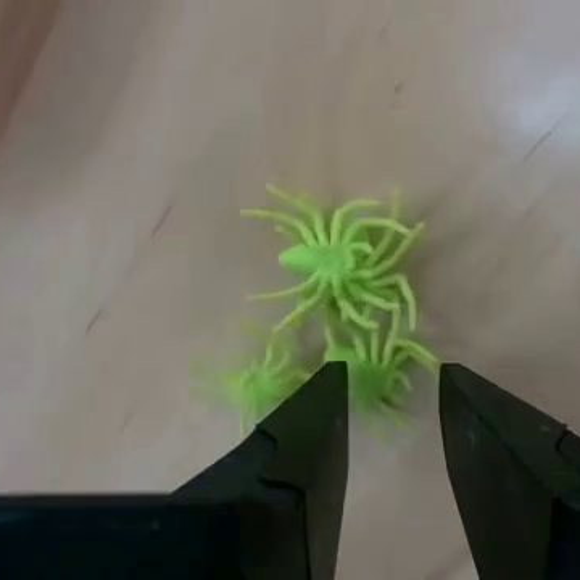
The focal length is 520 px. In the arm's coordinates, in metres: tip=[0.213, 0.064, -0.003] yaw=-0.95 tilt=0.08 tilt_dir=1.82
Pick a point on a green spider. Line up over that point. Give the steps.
Green spider: pixel (345, 265)
Spot straight below the gripper: (395, 371)
Error right in the image ≈ -0.011 m
Error up in the image ≈ 0.025 m
Image right, in the arm's axes = (cos(yaw), sin(yaw)) = (cos(-0.95), sin(-0.95)) = (0.582, -0.813)
Image up, in the arm's axes = (-sin(yaw), cos(yaw)) = (0.813, 0.582)
Move = error right × image right + error up × image up = -0.011 × (0.582, -0.813) + 0.025 × (0.813, 0.582) = (0.014, 0.023) m
Goal = tip + move = (0.213, 0.064) + (0.014, 0.023) = (0.227, 0.087) m
Length of the move = √(0.014² + 0.023²) = 0.027 m
Lined up before the move (within 0.02 m)? 0.027 ≥ 0.02, so no
